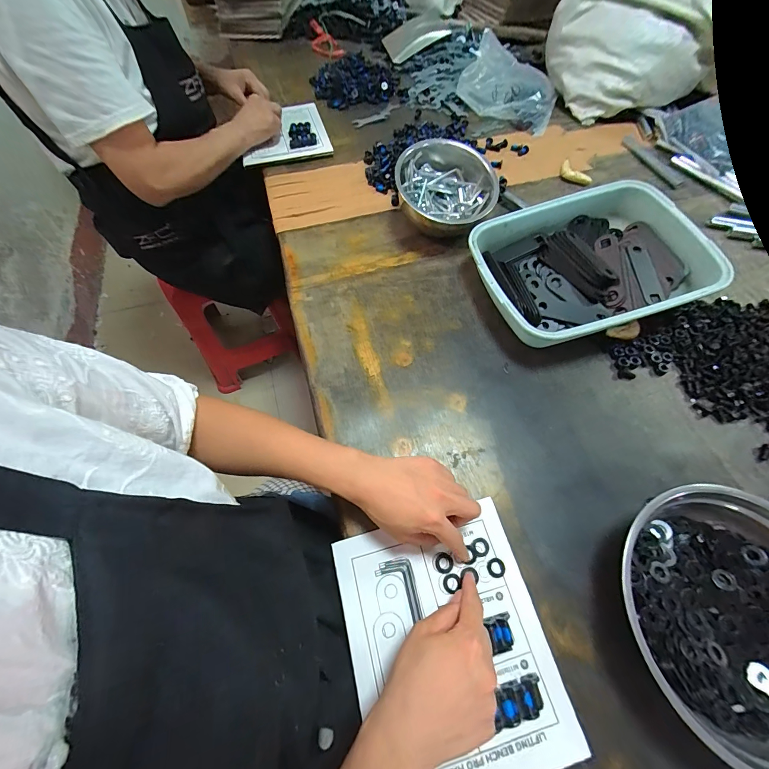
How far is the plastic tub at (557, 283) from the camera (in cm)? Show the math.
Edge pixels: (495, 308), (712, 239)
Actual size ≈ 34.8 cm
Size in pixels = √((712 - 495)² + (308 - 239)²) = 228 px
Focal length ≈ 340 px
Depth = focal length × actual size / size in pixels = 340 × 34.8 / 228 = 51.9 cm
